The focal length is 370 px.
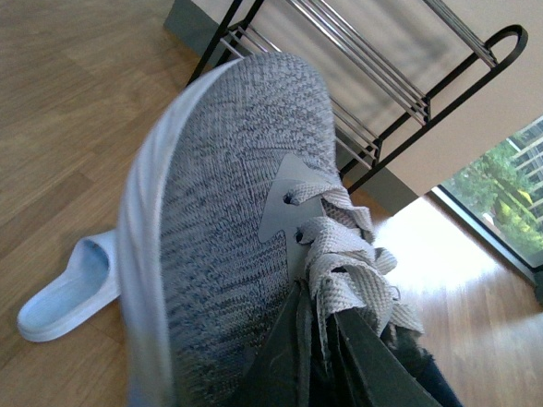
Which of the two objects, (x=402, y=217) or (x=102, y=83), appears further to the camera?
(x=402, y=217)

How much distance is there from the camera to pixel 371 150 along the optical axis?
3.180 ft

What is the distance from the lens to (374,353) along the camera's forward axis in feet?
0.22

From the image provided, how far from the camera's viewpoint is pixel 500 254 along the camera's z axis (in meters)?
1.68

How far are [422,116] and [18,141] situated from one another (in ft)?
2.68

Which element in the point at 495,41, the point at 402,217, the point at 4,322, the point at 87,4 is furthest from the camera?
the point at 402,217

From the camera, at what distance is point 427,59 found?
804mm

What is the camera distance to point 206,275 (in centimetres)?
10.7

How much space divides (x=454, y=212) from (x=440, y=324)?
2.134 ft

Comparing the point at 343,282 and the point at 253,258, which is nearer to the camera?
the point at 343,282

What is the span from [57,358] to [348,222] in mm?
535

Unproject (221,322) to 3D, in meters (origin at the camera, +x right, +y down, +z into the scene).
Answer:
(-0.014, 0.032, 0.100)

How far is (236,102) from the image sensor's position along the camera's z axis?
14.3cm

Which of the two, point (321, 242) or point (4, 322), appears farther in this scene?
point (4, 322)

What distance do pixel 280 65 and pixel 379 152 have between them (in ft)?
2.67

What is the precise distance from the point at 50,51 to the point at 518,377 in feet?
5.38

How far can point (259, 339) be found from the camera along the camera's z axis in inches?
3.83

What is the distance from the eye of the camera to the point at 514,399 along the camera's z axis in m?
1.10

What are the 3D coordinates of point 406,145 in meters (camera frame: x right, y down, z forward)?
(0.284, -0.122, 0.769)

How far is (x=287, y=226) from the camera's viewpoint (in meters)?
0.11

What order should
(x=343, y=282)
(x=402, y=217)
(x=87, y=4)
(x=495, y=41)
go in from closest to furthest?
1. (x=343, y=282)
2. (x=495, y=41)
3. (x=87, y=4)
4. (x=402, y=217)

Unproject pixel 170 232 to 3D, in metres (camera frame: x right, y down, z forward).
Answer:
(-0.032, 0.009, 0.116)

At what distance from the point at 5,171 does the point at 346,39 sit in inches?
27.27
